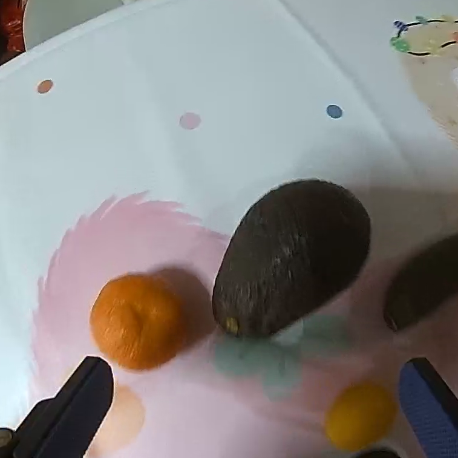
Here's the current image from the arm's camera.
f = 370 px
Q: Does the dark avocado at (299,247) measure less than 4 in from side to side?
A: yes
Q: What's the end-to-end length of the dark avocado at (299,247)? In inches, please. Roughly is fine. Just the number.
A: 3
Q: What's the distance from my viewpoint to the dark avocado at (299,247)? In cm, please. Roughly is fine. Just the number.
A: 14
